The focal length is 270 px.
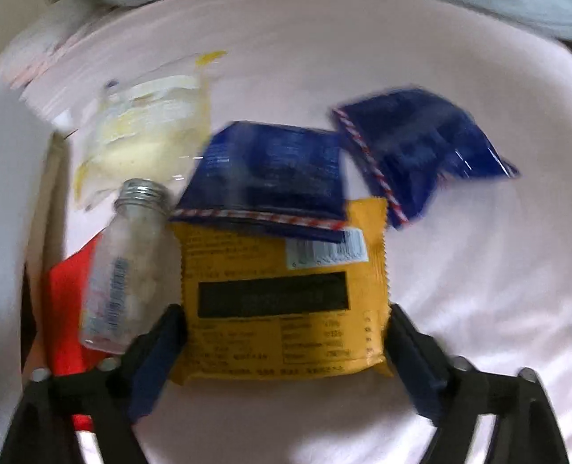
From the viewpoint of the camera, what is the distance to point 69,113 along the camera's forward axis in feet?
0.64

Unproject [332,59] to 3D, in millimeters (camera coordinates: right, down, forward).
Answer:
(34, -124, 167)

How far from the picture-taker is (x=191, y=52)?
0.645 ft

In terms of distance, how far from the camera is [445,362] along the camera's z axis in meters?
0.06

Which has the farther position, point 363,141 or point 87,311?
point 363,141

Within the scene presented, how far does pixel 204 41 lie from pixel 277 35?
0.07 metres

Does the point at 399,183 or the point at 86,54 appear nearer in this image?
the point at 399,183

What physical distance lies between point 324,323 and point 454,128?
99 mm

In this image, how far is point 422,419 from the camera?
0.257 ft

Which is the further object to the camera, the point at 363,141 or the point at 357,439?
the point at 363,141

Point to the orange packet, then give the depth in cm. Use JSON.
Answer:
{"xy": [283, 281], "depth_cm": 8.5}

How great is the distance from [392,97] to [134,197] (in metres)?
0.13

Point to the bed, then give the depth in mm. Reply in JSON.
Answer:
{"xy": [487, 281], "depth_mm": 97}

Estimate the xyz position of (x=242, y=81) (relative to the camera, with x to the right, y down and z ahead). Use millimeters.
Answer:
(-29, -102, 165)

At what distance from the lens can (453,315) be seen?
94mm

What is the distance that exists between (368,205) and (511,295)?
8.5 centimetres

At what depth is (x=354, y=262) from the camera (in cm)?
8.4

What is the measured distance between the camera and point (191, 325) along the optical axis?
8.7 cm

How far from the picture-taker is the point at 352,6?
0.703 feet
